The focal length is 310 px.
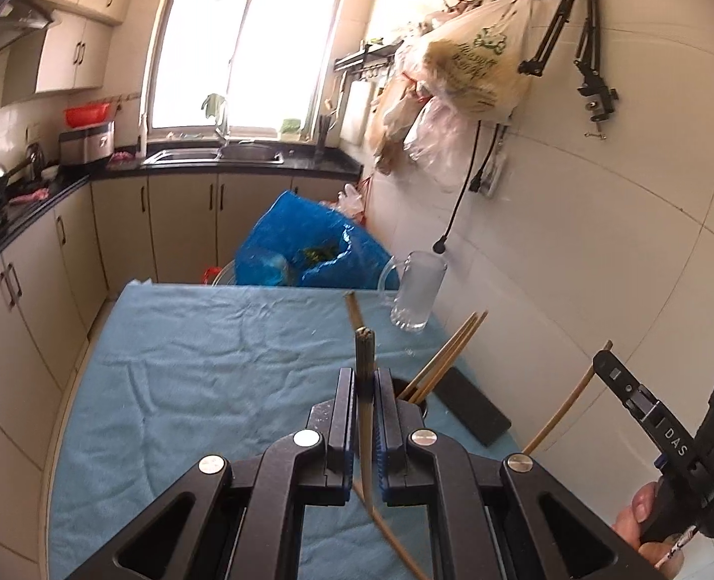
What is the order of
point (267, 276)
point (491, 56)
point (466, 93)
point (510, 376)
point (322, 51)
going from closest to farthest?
point (491, 56) < point (466, 93) < point (510, 376) < point (267, 276) < point (322, 51)

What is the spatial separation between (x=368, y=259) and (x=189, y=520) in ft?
2.699

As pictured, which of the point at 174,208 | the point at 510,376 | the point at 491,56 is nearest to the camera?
the point at 491,56

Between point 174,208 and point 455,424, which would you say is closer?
point 455,424

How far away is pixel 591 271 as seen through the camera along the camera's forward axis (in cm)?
42.1

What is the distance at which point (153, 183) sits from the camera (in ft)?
3.917

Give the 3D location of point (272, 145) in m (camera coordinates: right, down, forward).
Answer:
(-0.537, -0.919, 1.757)

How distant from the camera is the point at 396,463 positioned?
7.2 cm

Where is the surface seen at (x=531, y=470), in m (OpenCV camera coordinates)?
(0.044, 0.045, 0.059)

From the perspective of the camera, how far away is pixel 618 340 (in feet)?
1.187

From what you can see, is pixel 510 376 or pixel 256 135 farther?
pixel 256 135

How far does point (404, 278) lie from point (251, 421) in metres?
0.388

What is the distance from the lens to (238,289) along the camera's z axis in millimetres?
630

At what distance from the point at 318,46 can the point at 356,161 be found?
92.0 cm

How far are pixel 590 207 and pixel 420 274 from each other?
0.351m

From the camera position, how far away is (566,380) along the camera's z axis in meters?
0.459

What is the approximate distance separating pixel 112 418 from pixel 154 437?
0.255 ft

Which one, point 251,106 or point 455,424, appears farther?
point 251,106

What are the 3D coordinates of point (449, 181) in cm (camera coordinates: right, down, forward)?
(23.4, -27.9, 73.1)

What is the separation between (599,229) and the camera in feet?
1.309

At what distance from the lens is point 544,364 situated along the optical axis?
0.513 meters

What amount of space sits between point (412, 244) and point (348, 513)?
864 millimetres

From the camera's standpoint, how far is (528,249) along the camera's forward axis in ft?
1.846
